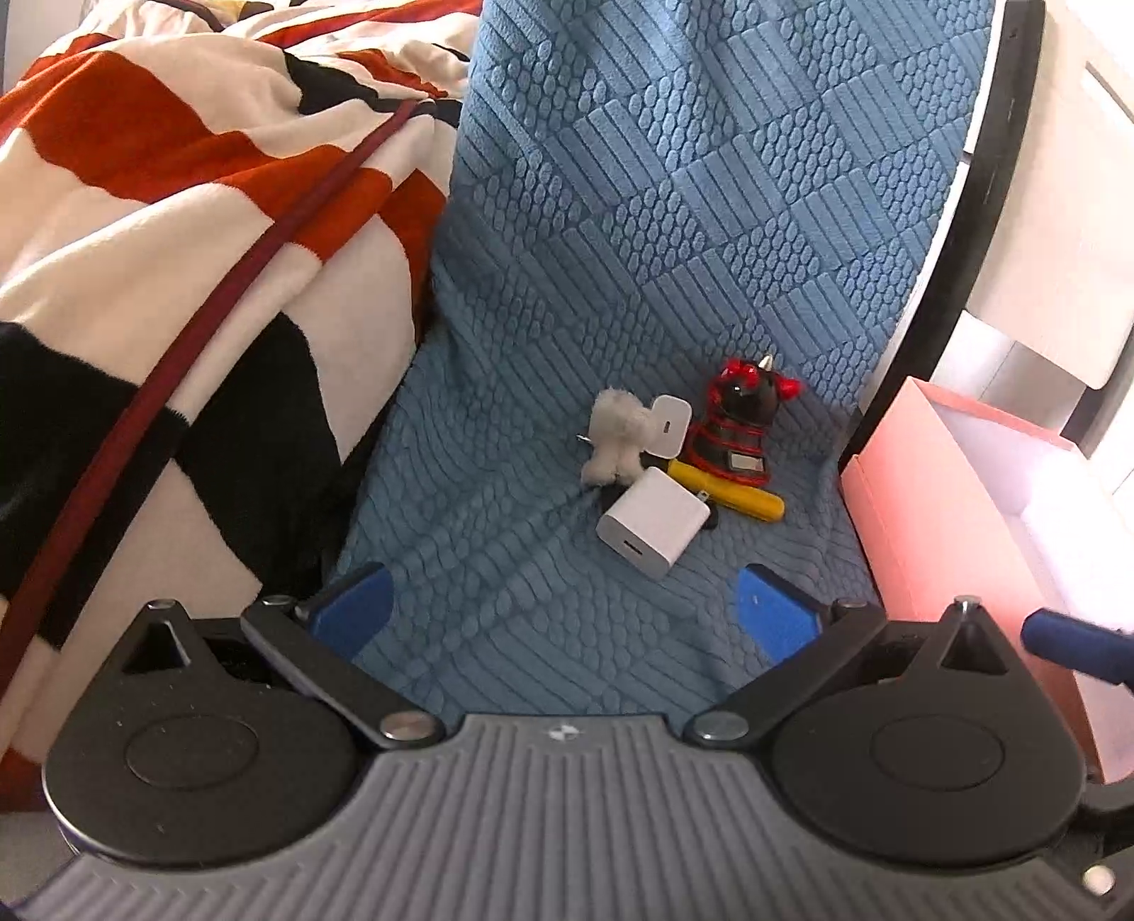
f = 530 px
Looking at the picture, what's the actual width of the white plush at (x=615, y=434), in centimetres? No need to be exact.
roughly 4 cm
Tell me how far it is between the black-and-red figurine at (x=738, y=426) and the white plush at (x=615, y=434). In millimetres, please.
roughly 92 mm
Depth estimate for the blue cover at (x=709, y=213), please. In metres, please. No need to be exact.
roughly 0.32 m
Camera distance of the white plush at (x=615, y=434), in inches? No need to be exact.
roughly 14 in
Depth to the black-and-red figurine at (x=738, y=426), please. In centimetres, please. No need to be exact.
roughly 37 cm
